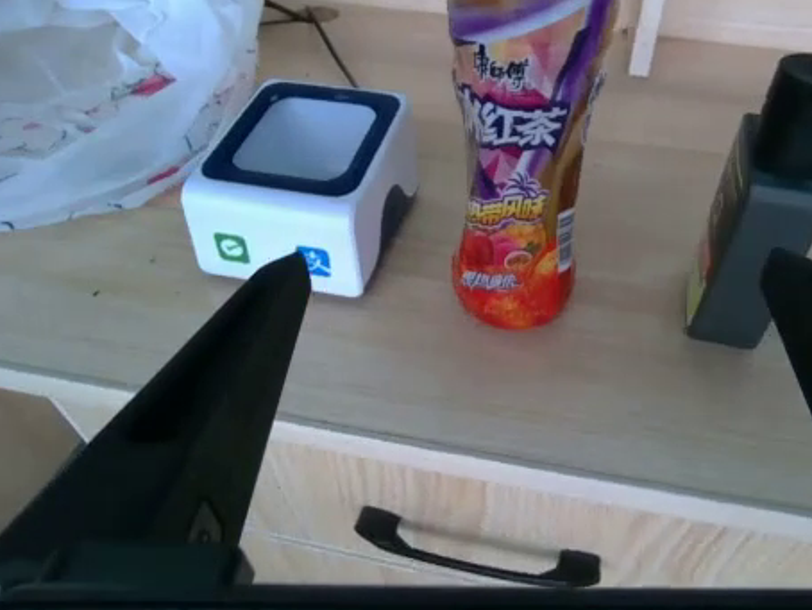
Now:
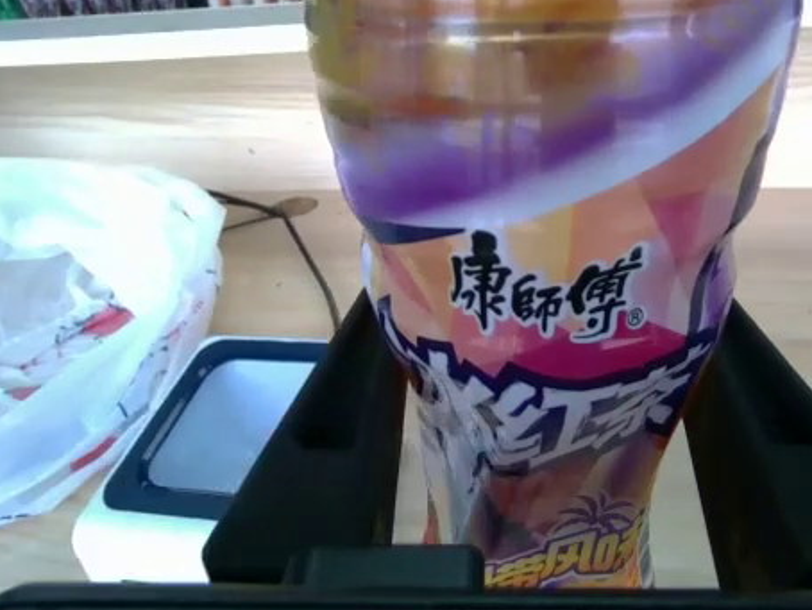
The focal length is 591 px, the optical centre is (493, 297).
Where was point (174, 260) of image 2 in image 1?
[222, 31]
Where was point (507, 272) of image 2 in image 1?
moved
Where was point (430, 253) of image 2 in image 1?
moved
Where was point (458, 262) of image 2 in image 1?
moved
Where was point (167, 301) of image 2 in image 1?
[216, 65]
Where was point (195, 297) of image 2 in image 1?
[239, 70]
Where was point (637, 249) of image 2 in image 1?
moved
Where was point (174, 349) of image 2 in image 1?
[226, 104]
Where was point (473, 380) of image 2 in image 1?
moved
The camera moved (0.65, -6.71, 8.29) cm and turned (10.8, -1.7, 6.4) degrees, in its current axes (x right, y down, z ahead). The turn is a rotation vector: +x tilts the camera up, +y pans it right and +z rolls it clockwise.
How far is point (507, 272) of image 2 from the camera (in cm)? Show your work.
Same point in image 1: it moved, so can't triangulate
Depth ~ 7.1 cm
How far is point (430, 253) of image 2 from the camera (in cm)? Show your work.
Same point in image 1: it moved, so can't triangulate
Depth ~ 7.2 cm
